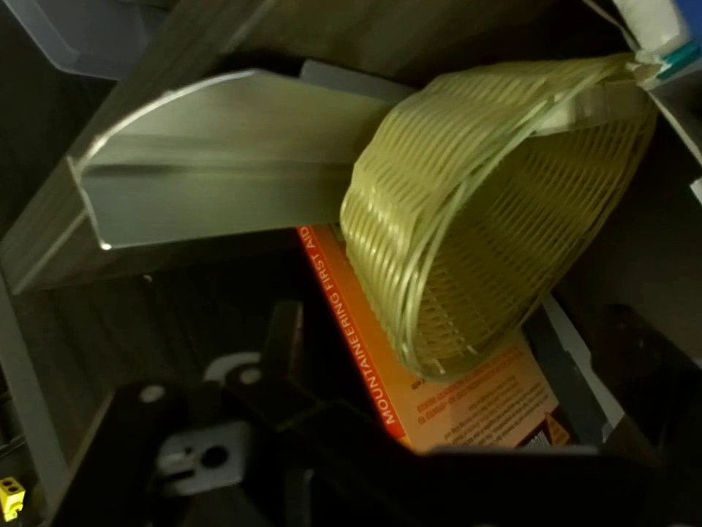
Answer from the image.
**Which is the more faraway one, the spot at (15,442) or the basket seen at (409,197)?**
The spot at (15,442).

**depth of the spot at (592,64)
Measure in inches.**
7.5 in.

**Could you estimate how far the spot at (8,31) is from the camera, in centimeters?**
31.3 cm.

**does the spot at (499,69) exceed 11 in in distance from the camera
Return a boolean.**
False

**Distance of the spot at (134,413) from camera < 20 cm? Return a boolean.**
True

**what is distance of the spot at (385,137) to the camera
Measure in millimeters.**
216 mm.

